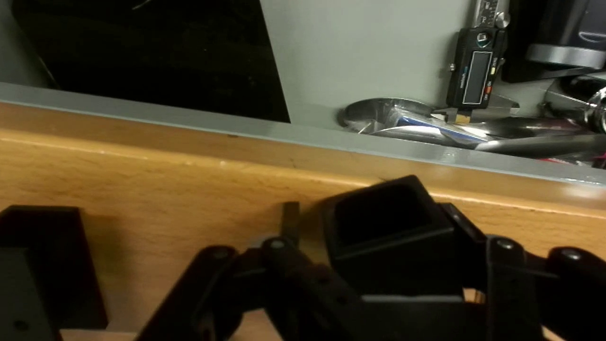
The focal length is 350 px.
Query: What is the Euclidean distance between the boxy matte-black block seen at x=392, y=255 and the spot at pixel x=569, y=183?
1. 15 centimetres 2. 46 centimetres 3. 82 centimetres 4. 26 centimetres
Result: 1. 15 centimetres
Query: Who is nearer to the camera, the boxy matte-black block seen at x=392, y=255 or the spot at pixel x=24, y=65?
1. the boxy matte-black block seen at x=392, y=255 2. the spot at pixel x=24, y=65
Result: 1. the boxy matte-black block seen at x=392, y=255
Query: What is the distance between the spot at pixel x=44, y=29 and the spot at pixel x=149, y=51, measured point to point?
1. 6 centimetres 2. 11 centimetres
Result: 1. 6 centimetres
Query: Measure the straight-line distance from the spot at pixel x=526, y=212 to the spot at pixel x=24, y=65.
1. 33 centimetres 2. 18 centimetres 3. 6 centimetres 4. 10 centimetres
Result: 1. 33 centimetres
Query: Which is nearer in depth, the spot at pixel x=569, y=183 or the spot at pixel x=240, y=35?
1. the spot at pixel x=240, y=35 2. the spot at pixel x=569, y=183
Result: 2. the spot at pixel x=569, y=183
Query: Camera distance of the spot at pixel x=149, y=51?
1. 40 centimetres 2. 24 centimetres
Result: 2. 24 centimetres
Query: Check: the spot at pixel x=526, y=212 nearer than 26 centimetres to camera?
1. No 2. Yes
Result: 2. Yes
